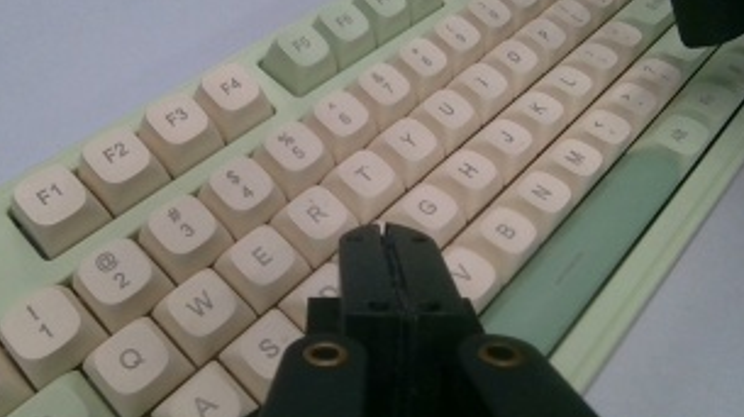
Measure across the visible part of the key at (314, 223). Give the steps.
Actual span ≈ 1.7 cm
Edge pixels: (295, 243), (338, 200)
Apparent span = √((338 - 295)² + (243 - 200)²) = 61 px
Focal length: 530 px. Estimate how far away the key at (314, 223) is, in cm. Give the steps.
Distance from the camera = focal length × actual span / apparent span = 530 × 1.7 / 61 = 14.8 cm
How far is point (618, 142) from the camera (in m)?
0.162
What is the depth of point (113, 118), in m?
0.196
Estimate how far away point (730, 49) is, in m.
0.194
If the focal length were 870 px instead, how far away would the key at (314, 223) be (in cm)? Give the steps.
Distance from the camera = focal length × actual span / apparent span = 870 × 1.7 / 61 = 24.2 cm
